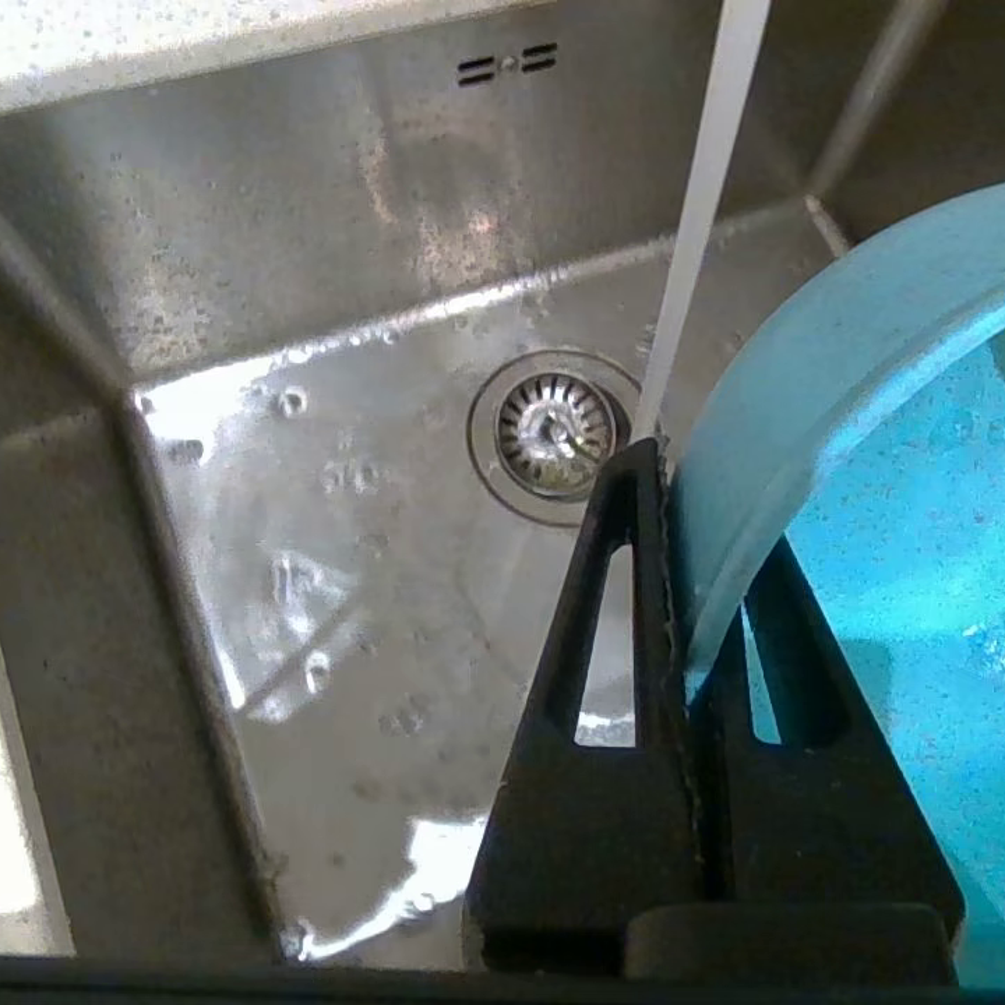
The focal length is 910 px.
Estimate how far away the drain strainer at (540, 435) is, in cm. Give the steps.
Physical span ≈ 11.0 cm
Endpoints: (504, 501), (586, 353)
Span in the image = √((586 - 504)² + (501 - 353)²) = 169 px
Depth = focal length × physical span / span in the image = 910 × 11.0 / 169 = 59.2 cm
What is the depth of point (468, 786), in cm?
48.6
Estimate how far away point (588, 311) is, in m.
0.581
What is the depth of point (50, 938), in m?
0.246
